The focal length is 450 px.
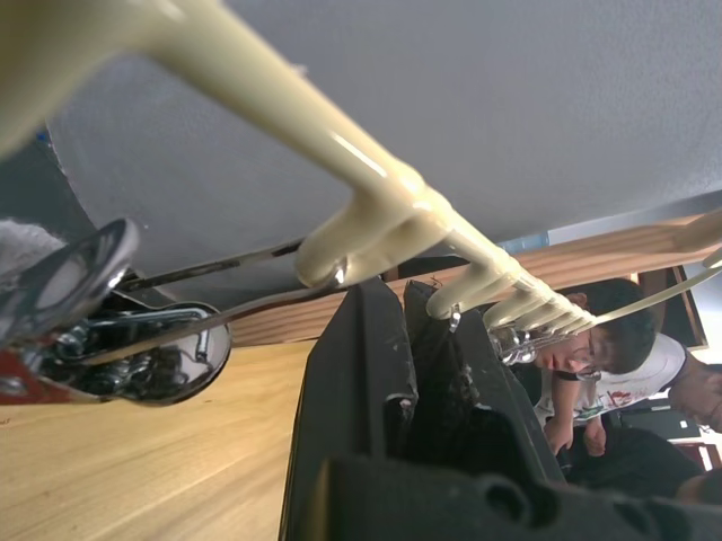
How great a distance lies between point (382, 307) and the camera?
0.08 m

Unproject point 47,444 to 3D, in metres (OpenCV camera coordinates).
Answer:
(-0.165, 0.091, 0.232)

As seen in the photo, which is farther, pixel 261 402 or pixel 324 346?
pixel 261 402

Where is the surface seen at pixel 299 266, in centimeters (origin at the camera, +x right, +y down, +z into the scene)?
(-1.0, -0.1, 7.4)

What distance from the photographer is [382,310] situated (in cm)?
7.6

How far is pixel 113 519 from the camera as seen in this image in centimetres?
24.7

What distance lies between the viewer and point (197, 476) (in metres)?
0.30

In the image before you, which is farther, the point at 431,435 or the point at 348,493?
the point at 431,435

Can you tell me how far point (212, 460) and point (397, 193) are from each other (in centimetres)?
31.5

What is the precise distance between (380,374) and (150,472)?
10.75 inches

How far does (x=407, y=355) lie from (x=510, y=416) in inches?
0.67

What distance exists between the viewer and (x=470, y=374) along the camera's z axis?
0.07 metres

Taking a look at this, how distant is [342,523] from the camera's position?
0.04m

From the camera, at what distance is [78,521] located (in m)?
0.23

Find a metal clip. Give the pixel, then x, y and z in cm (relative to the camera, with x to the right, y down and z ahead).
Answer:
(339, 274), at (-0.3, 0.0, 7.2)

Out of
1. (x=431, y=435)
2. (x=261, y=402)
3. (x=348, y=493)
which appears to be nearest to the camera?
(x=348, y=493)

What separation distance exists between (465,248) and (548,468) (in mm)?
34

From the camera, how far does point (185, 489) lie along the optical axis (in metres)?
0.29
